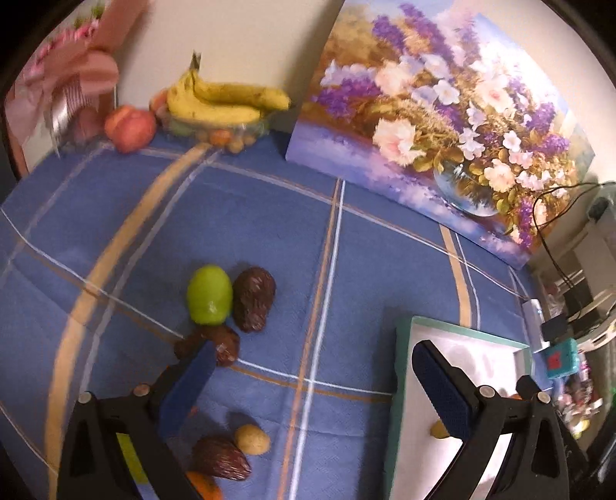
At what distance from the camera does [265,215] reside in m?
0.269

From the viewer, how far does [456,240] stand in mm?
377

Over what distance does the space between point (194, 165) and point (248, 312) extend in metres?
0.235

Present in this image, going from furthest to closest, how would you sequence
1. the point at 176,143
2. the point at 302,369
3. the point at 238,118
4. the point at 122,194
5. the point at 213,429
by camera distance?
1. the point at 176,143
2. the point at 238,118
3. the point at 122,194
4. the point at 302,369
5. the point at 213,429

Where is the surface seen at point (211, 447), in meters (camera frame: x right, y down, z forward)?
(-0.069, 0.123, 0.119)

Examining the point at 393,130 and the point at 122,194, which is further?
the point at 393,130

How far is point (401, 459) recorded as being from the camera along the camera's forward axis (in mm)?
164

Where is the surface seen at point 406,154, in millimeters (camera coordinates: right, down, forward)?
(146, -179, 312)

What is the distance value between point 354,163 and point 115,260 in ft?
1.140

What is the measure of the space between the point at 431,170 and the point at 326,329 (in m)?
0.299

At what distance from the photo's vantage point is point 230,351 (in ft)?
0.533

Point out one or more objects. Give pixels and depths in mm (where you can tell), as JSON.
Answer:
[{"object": "bananas", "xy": [219, 98], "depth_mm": 277}, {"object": "green fruit", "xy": [210, 295], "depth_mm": 173}, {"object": "flower painting", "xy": [443, 126], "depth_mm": 268}, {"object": "dark brown fruit", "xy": [219, 457], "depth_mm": 117}, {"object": "blue checked cloth", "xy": [270, 238], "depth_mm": 254}, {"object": "red-orange fruit", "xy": [130, 126]}]

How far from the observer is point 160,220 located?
0.733ft

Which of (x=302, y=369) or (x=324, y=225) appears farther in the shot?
(x=324, y=225)

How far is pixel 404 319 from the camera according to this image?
232 mm

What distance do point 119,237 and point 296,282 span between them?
0.679 ft

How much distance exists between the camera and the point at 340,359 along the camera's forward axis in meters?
0.209

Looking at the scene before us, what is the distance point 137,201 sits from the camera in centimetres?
22.6
